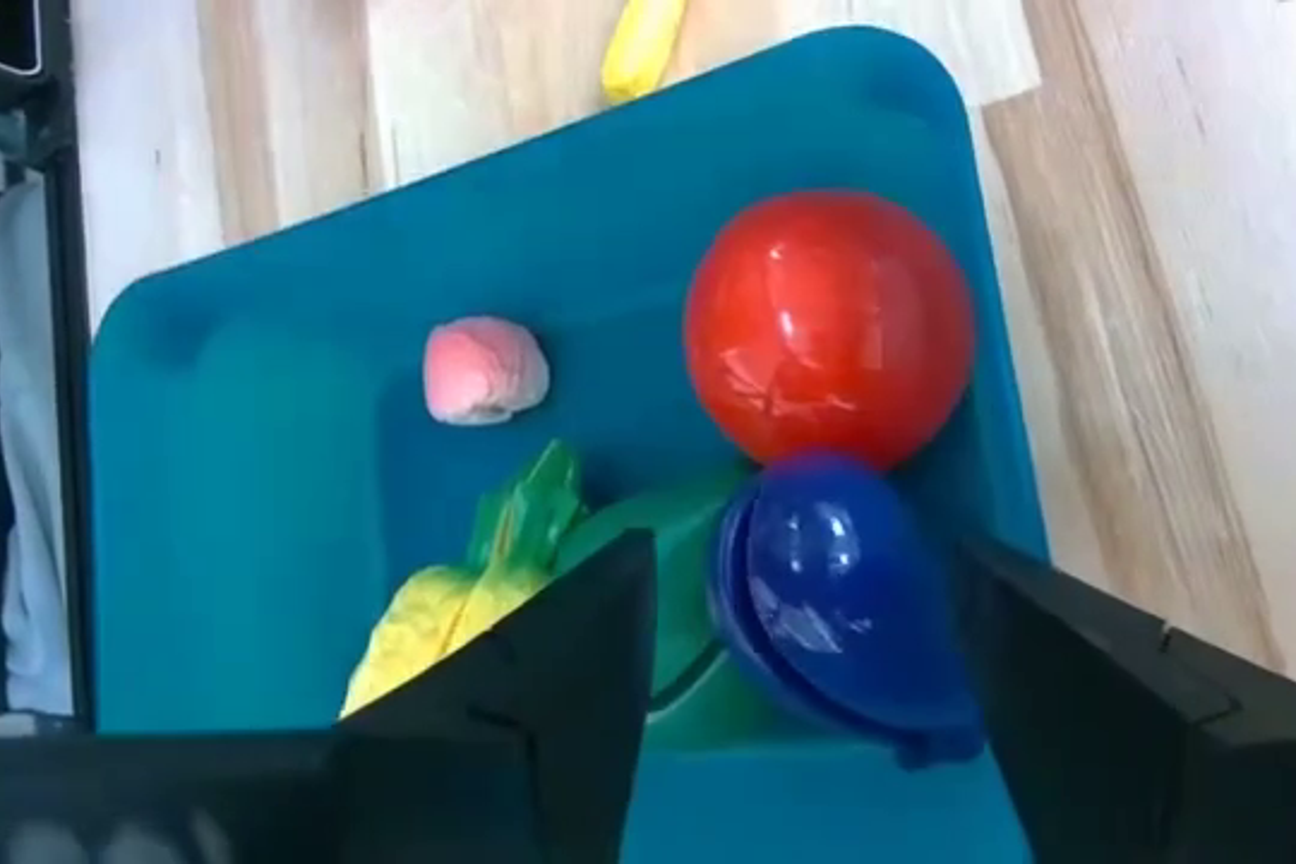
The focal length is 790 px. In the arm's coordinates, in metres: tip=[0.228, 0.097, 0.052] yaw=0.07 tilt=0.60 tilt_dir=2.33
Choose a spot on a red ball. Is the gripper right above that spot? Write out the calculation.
Red ball: pixel (831, 308)
Spot straight below the gripper: (848, 555)
Gap right in the picture ≈ -0.004 m
Gap up in the picture ≈ 0.040 m
Picture right, in the arm's axes = (cos(yaw), sin(yaw)) = (cos(0.07), sin(0.07)) = (0.998, 0.070)
Picture up, in the arm's axes = (-sin(yaw), cos(yaw)) = (-0.070, 0.998)
Move = gap right × picture right + gap up × picture up = -0.004 × (0.998, 0.070) + 0.040 × (-0.070, 0.998) = (-0.007, 0.040) m
Goal = tip + move = (0.228, 0.097) + (-0.007, 0.040) = (0.221, 0.137) m
Distance to move = √((-0.007)² + 0.040²) = 0.041 m
Lined up (within 0.02 m)? 0.041 ≥ 0.02, so no
